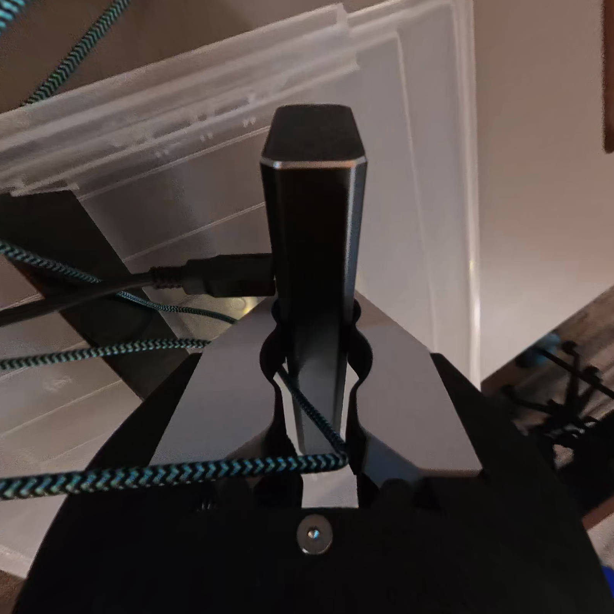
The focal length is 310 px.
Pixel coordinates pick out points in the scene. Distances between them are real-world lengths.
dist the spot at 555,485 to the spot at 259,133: 19 cm
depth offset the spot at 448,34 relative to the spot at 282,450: 10 cm
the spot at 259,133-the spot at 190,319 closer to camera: The spot at 259,133
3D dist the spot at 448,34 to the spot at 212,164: 15 cm
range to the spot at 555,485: 6 cm
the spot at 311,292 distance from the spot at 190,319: 14 cm
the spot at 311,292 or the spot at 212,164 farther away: The spot at 212,164
